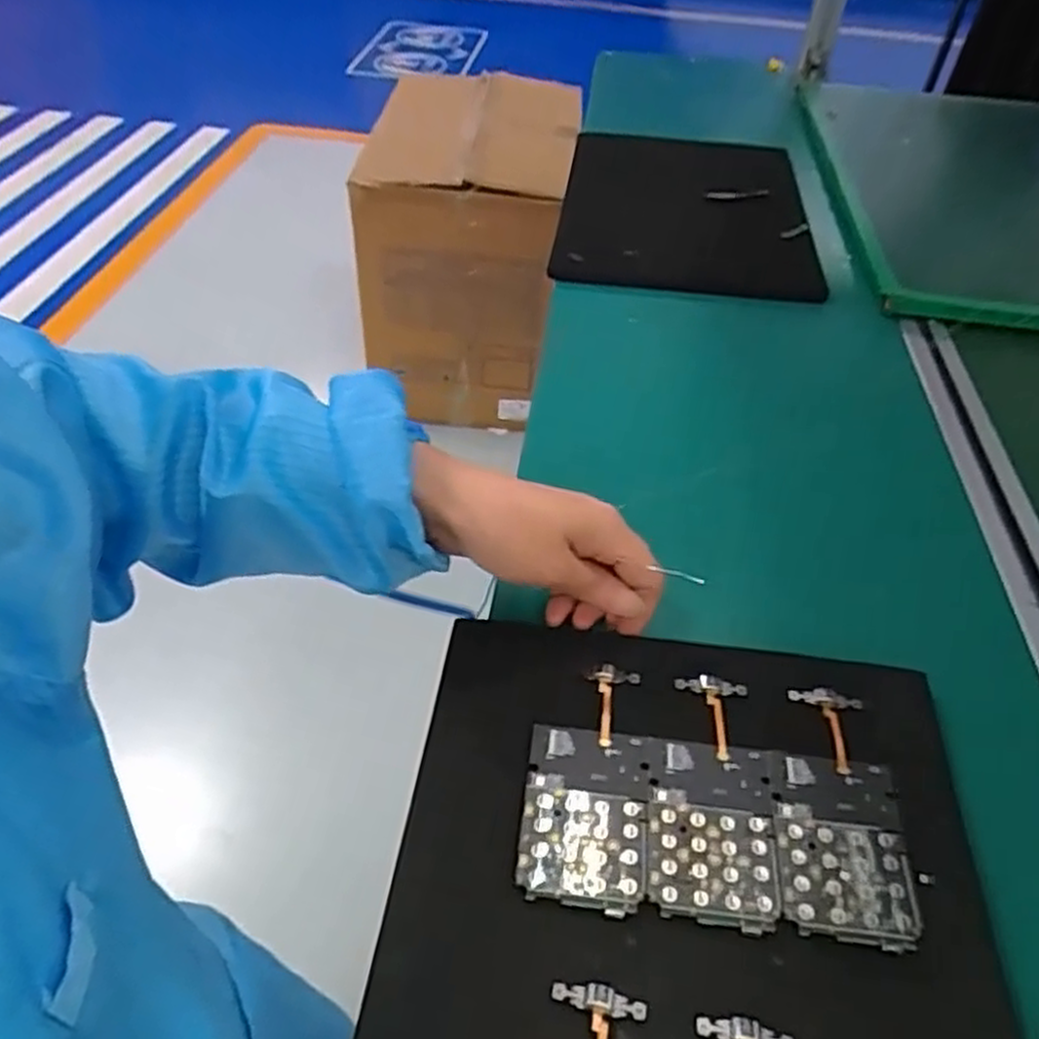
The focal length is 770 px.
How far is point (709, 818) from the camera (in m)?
0.352
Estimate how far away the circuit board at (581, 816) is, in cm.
35.8
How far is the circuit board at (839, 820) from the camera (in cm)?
34.9
